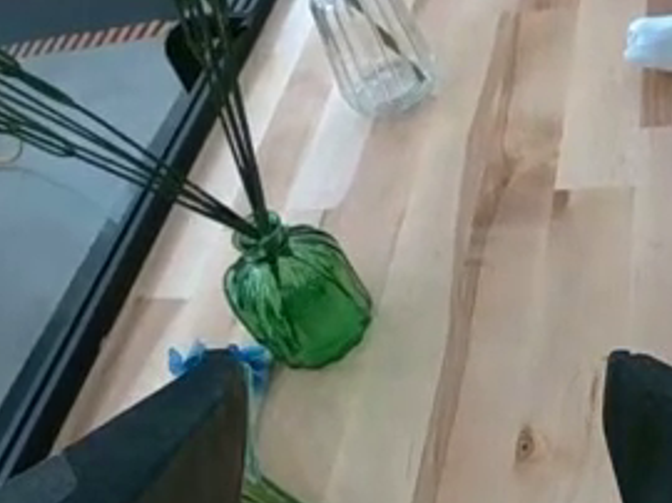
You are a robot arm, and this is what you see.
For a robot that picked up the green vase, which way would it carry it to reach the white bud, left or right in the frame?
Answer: right
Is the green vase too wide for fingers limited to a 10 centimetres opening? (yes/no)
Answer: no
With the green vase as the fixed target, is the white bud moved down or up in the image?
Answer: down
